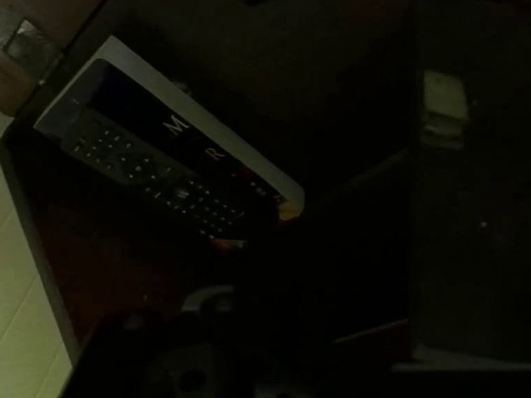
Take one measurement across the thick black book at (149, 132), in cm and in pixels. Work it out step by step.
Actual size ≈ 18.5 cm
Edges: (72, 81), (284, 220)
Size in pixels = sqrt((284 - 72)^2 + (220 - 81)^2) = 254 px
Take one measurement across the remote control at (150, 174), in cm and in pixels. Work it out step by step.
Actual size ≈ 15.3 cm
Edges: (70, 132), (256, 231)
Size in pixels = sqrt((256 - 70)^2 + (231 - 132)^2) = 211 px
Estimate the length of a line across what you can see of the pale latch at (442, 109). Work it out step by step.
Actual size ≈ 2.2 cm
Edges: (422, 109), (468, 111)
Size in pixels = sqrt((468 - 422)^2 + (111 - 109)^2) = 46 px
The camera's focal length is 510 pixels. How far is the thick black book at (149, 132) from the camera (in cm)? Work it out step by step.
Depth = focal length * actual size / size in pixels = 510 * 18.5 / 254 = 37.1 cm
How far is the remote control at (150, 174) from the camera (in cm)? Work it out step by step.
Depth = focal length * actual size / size in pixels = 510 * 15.3 / 211 = 37.0 cm
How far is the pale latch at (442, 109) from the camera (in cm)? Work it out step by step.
Depth = focal length * actual size / size in pixels = 510 * 2.2 / 46 = 24.4 cm
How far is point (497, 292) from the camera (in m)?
0.172
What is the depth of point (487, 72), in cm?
25.1
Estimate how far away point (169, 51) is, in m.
0.357
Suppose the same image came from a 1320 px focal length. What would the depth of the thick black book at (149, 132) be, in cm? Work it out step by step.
Depth = focal length * actual size / size in pixels = 1320 * 18.5 / 254 = 96.1 cm
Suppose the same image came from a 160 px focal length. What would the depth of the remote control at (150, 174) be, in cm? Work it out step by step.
Depth = focal length * actual size / size in pixels = 160 * 15.3 / 211 = 11.6 cm
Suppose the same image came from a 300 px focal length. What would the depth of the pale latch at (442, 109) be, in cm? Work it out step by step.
Depth = focal length * actual size / size in pixels = 300 * 2.2 / 46 = 14.3 cm
